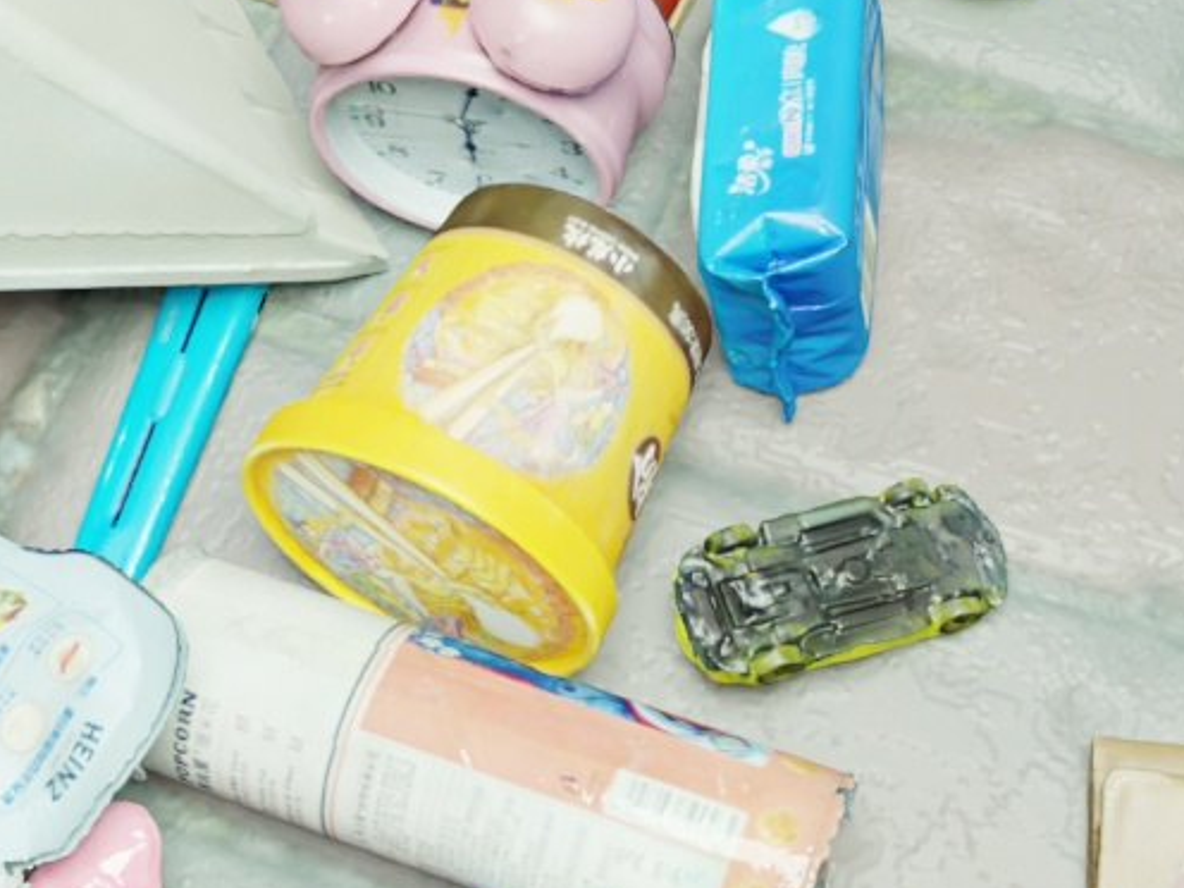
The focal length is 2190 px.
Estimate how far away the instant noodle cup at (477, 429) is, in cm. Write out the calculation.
Opposite edges: (555, 190), (399, 622)
Real size ≈ 14.0 cm
Apparent size = √((555 − 399)² + (622 − 190)²) = 459 px
Distance = focal length × real size / apparent size = 2190 × 14.0 / 459 = 66.8 cm
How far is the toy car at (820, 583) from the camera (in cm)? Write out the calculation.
Opposite edges: (676, 627), (1000, 538)
Real size ≈ 10.3 cm
Apparent size = √((1000 − 676)² + (627 − 538)²) = 336 px
Distance = focal length × real size / apparent size = 2190 × 10.3 / 336 = 67.1 cm
